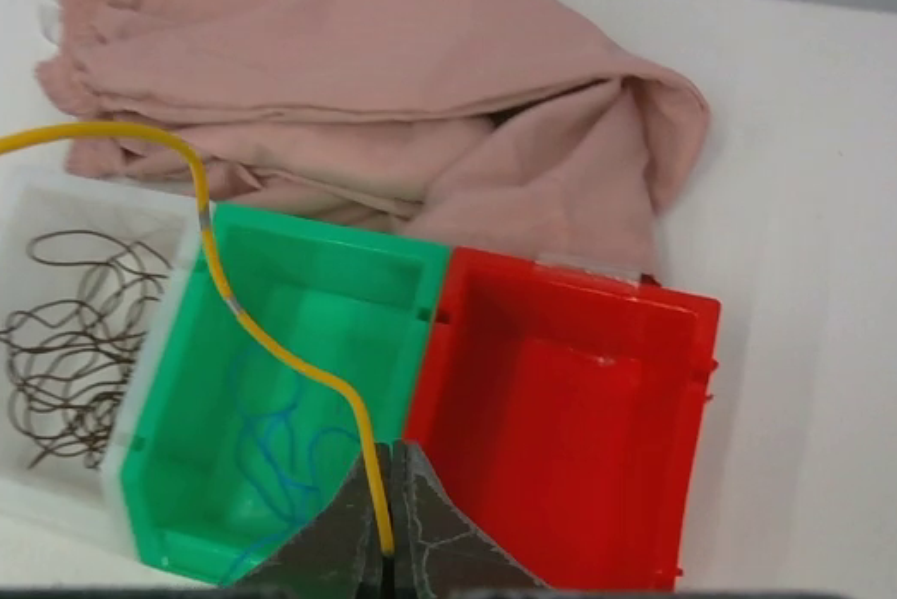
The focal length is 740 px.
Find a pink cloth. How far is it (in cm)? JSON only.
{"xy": [333, 69], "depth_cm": 39.4}
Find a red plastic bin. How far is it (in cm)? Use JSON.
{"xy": [554, 416], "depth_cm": 38.8}
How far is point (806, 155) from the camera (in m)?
0.406
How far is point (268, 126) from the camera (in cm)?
39.6
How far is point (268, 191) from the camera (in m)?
0.413
